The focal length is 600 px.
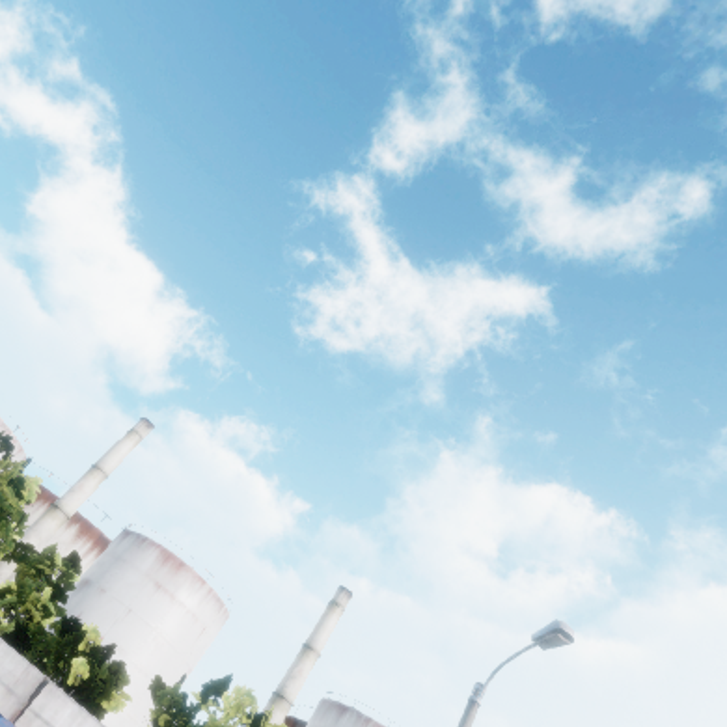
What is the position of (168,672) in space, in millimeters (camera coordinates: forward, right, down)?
(46073, -16354, 25694)

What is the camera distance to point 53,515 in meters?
46.0

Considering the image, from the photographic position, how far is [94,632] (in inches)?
881

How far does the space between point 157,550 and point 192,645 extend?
860cm

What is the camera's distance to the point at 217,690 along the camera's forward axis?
23.3 metres

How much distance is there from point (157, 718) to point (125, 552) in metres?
28.4

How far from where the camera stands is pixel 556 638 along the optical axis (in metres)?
13.1

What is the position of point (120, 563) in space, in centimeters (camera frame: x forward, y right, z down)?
(4818, -2134, 1755)

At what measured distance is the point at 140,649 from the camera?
44523mm

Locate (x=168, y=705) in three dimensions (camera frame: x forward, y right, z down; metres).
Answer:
(22.68, -8.07, 14.06)

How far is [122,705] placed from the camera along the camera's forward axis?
72.5ft

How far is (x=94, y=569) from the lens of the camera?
160 feet

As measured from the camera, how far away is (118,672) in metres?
22.7

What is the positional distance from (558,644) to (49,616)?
2229cm

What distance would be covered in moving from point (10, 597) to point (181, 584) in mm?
25426

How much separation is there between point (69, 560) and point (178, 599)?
2357 cm

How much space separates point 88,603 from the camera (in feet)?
149
